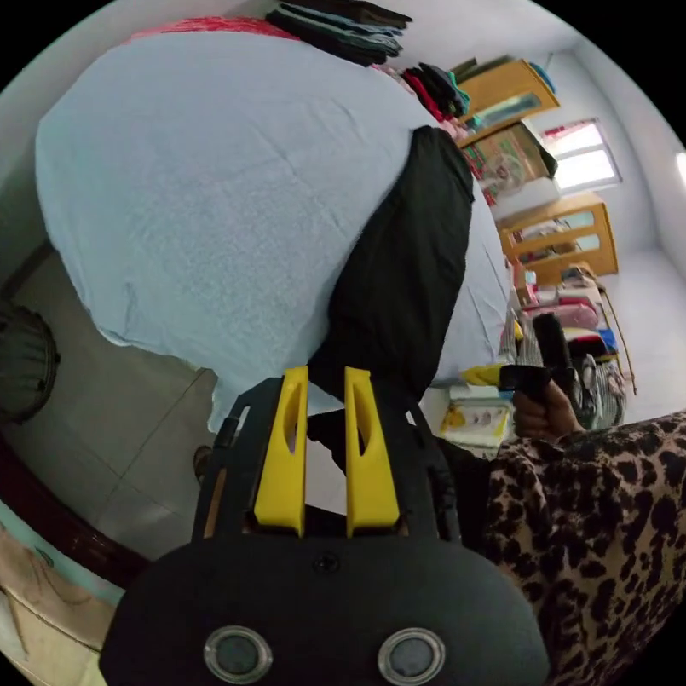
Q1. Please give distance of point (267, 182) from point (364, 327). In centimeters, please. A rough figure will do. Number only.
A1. 16

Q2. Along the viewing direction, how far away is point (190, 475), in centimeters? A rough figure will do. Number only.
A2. 65

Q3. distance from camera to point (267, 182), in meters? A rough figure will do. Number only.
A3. 0.18

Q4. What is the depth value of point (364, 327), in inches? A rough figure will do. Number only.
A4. 9

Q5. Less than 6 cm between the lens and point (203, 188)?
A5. no

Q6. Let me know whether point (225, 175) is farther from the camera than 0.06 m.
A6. yes

